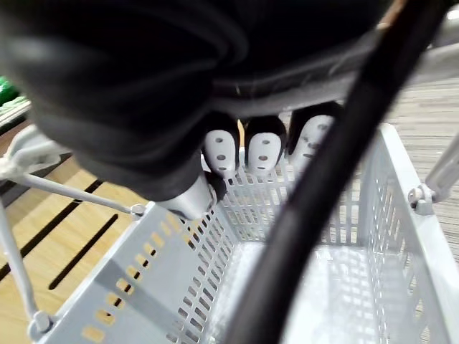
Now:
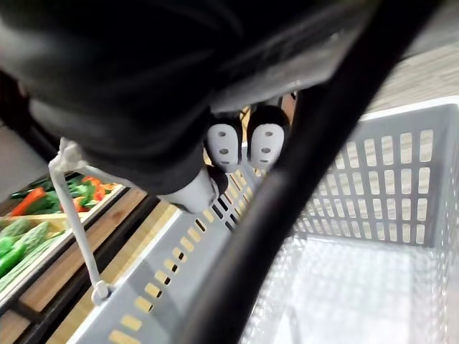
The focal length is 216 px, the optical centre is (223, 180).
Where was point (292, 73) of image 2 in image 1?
moved
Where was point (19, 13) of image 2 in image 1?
on the gripper
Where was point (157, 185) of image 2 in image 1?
on the gripper
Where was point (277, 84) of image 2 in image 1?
moved
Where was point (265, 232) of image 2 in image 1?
on the gripper
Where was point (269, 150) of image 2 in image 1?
moved
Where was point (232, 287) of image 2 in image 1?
on the gripper
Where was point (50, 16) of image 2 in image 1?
on the gripper
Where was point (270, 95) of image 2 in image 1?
moved
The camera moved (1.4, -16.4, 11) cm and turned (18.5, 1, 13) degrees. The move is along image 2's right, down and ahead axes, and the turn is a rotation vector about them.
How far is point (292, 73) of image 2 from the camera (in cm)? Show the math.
In image 1: it moved, so can't triangulate
Depth ≈ 6.2 cm
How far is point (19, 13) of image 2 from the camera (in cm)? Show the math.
In image 1: it moves with the camera, so can't triangulate
Depth ≈ 4.0 cm
